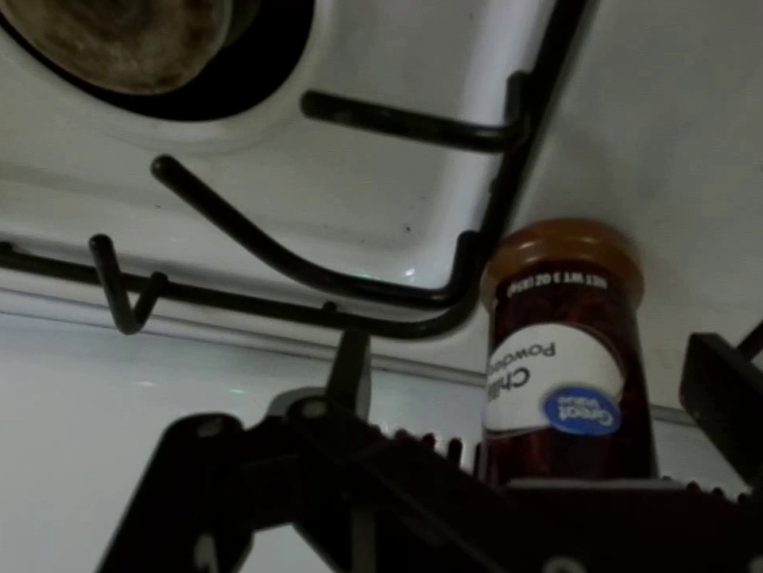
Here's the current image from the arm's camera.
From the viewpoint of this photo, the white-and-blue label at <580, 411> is 5 in away.
